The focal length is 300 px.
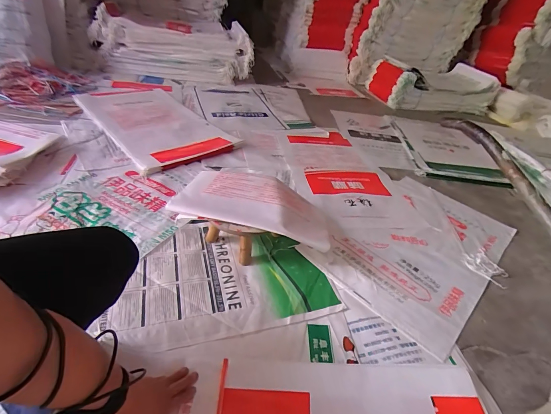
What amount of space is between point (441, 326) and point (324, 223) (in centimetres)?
46.0

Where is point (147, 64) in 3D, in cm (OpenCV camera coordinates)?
(-88.1, -98.2, 203.1)

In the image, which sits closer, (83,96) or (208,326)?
(208,326)

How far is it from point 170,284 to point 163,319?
11.0 cm

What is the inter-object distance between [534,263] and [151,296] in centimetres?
134.7

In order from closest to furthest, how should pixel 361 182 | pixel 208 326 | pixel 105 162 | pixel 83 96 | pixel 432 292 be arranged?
1. pixel 208 326
2. pixel 432 292
3. pixel 105 162
4. pixel 361 182
5. pixel 83 96

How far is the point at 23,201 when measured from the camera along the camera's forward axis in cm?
98.6

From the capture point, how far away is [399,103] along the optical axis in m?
2.471

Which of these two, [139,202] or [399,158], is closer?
[139,202]

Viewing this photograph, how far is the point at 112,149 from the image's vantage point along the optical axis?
129.4cm

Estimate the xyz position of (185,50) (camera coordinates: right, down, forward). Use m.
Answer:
(-0.615, -1.071, 2.026)

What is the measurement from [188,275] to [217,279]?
0.087 meters

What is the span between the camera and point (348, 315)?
0.832m

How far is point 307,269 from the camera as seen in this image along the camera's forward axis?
0.944 meters

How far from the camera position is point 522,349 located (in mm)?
805

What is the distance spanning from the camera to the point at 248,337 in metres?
0.748

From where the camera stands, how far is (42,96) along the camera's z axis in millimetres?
1551

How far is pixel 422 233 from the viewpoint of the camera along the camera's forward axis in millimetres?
1140

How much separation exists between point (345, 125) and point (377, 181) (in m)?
0.654

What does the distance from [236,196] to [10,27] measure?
1676 millimetres

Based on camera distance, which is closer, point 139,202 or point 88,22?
point 139,202

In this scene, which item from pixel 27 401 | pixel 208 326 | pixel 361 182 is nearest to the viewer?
pixel 27 401

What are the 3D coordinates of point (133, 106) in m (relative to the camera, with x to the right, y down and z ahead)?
(-0.796, -0.559, 1.650)
